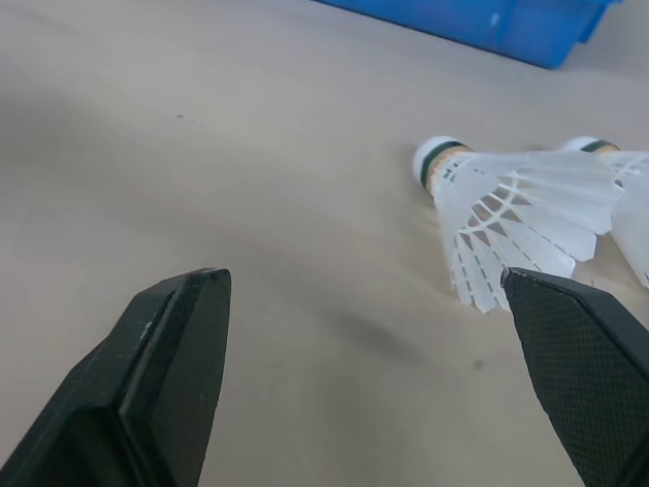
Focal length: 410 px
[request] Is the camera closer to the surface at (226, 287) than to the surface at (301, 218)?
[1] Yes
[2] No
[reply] [1]
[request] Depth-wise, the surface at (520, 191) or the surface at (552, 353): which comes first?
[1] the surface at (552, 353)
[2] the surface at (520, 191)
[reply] [1]
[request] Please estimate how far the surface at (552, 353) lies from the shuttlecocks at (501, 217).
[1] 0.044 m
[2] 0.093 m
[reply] [2]
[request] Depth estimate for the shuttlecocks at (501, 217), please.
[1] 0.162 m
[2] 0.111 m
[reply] [1]
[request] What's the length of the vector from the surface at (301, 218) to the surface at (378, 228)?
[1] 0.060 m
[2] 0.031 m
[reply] [2]
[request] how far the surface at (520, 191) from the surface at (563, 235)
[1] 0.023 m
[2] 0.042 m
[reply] [1]
